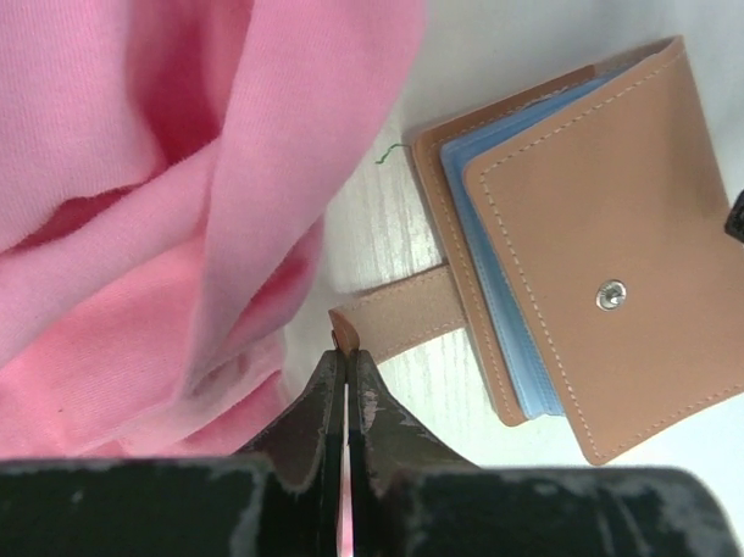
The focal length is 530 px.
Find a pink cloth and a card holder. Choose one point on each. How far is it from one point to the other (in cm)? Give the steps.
Pink cloth: pixel (96, 151), depth ≈ 9.0 cm
Card holder: pixel (603, 293), depth ≈ 14.0 cm
Offset across the image ≈ 11.3 cm
Depth offset = 14.0 - 9.0 = 5.0 cm
Straight-line distance = √(offset across the image² + depth offset²) = √(11.3² + 5.0²) = 12.4 cm
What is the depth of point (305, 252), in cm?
13.3
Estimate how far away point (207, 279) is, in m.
0.101
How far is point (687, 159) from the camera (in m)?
0.133
